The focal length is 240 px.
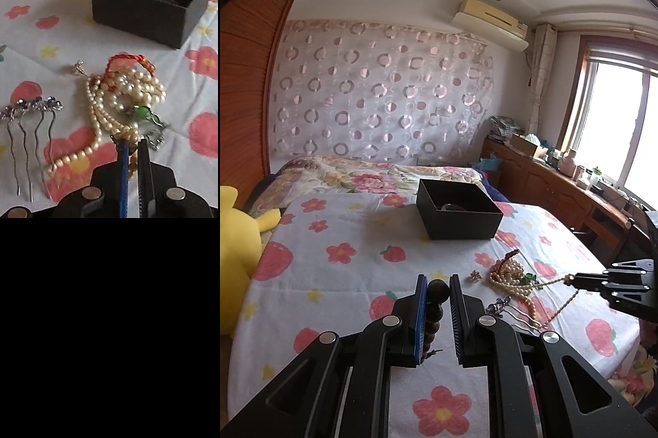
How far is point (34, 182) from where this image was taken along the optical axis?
0.580ft

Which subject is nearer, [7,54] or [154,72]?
[154,72]

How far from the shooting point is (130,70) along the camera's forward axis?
218 mm

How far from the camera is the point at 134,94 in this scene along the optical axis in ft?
0.69

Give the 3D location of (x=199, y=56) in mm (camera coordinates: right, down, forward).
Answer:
(105, -60, 258)

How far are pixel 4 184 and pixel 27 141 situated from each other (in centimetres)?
4.4

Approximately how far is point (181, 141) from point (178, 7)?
13.8 cm

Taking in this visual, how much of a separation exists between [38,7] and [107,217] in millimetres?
358

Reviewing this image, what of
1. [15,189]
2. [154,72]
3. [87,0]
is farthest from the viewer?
[87,0]

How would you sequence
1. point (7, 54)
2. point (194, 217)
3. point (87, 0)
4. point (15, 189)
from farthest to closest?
point (87, 0) → point (7, 54) → point (15, 189) → point (194, 217)

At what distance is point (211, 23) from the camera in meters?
0.30

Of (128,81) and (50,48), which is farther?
(50,48)

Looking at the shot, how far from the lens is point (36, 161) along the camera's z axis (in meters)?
0.19

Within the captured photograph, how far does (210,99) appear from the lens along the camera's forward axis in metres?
0.22

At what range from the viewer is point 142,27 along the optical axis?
0.27 metres

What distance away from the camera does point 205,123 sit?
203mm

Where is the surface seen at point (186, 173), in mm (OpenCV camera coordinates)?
(60, 52, 175)

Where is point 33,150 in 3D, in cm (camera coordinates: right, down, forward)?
(-6.5, 3.6, 19.5)

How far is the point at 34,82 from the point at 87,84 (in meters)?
0.06

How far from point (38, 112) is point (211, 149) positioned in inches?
6.30

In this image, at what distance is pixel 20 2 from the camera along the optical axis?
373mm

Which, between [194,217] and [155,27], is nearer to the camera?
[194,217]

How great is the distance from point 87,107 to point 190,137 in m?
0.10
